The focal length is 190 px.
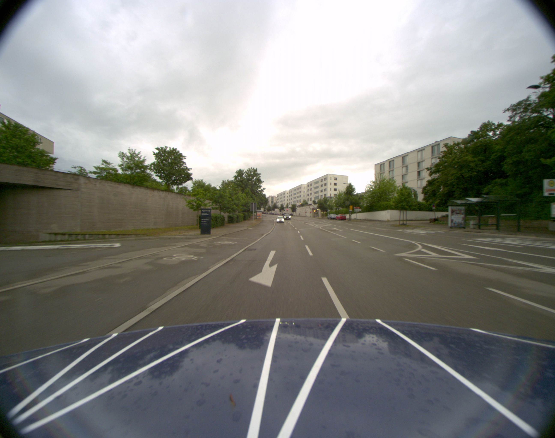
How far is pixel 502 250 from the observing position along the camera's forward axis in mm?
8622

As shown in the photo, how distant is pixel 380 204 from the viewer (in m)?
43.9

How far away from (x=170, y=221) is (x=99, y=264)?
19.8 metres

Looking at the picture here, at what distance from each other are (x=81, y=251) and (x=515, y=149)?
35.7 m

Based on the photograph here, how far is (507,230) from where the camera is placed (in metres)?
16.2

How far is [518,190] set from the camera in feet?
61.1

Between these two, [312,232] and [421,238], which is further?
[312,232]

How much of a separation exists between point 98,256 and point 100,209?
44.5 ft

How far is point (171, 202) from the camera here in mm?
25015

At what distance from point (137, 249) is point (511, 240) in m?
20.7

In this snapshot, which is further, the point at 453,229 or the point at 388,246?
the point at 453,229

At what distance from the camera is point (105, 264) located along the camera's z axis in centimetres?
669

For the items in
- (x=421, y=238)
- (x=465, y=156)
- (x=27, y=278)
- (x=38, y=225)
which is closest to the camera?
(x=27, y=278)

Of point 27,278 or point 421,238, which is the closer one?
point 27,278

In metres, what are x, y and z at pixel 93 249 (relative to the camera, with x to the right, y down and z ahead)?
(-9.09, 1.40, 9.57)

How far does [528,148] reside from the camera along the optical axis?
1715cm

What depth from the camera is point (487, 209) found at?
2687 centimetres

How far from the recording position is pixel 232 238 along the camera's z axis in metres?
15.1

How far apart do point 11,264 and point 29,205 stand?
12.6 meters

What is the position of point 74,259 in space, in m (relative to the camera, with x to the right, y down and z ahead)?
(-7.90, 1.48, 7.53)

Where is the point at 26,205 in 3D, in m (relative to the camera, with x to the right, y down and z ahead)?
(-19.05, -1.16, 14.69)

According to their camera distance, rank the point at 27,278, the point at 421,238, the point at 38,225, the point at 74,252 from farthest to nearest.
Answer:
the point at 38,225 → the point at 421,238 → the point at 74,252 → the point at 27,278

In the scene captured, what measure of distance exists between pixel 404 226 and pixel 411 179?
2677 inches
